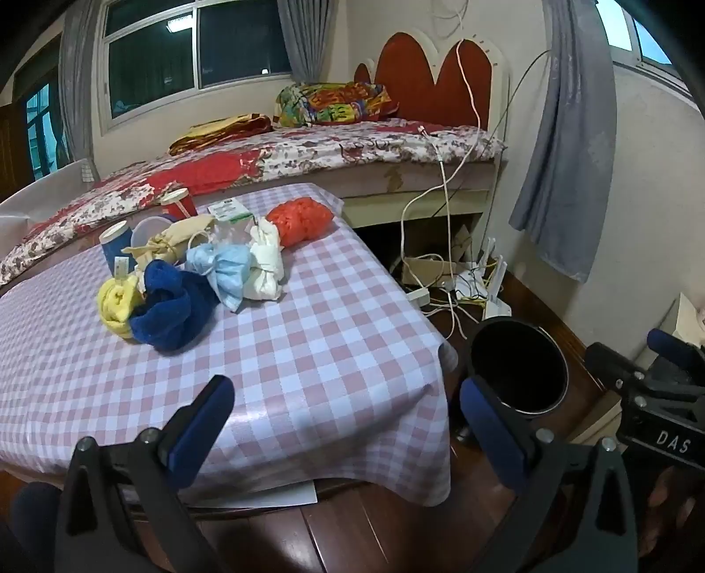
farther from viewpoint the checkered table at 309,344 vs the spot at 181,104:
the spot at 181,104
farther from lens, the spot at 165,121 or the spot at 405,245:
the spot at 165,121
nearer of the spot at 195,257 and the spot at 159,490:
the spot at 159,490
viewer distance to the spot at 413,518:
409mm
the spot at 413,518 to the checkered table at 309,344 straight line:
486mm
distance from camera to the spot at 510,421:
70mm
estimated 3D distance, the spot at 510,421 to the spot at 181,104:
2398mm
